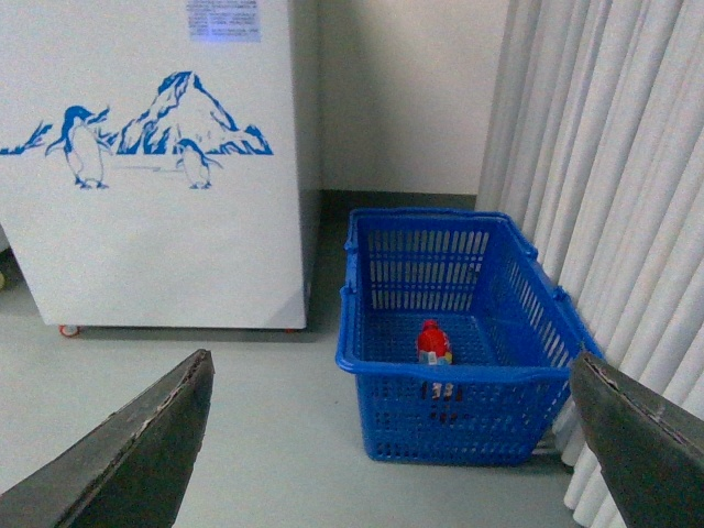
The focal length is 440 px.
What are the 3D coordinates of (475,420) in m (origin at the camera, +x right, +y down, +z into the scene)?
(0.181, 0.223, 0.641)

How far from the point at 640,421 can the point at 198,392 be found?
85 mm

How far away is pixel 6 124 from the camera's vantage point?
2.208 feet

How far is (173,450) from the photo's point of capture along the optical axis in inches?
3.21

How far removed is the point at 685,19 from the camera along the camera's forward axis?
41.6 centimetres

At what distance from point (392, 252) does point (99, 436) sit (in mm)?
873

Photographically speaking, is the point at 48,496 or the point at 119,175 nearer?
the point at 48,496

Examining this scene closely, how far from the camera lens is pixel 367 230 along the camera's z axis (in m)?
0.907

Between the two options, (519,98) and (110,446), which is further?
(519,98)

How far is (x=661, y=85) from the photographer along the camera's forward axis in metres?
0.447

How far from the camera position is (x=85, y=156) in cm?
70.1

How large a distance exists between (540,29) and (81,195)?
829 mm

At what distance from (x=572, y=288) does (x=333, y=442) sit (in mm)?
456

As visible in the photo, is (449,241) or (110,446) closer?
(110,446)

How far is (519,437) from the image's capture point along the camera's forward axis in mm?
658

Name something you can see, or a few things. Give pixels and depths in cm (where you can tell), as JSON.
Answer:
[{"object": "smooth grey floor", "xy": [276, 418]}, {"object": "drink", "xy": [435, 344], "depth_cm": 84.6}, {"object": "blue lattice-walled plastic basket", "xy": [462, 373]}, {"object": "pleated pale curtain", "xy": [616, 165], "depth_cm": 53.0}]

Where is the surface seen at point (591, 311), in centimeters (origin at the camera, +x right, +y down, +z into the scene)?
(33.0, 5.9, 60.2)

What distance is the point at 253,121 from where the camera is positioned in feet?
2.234
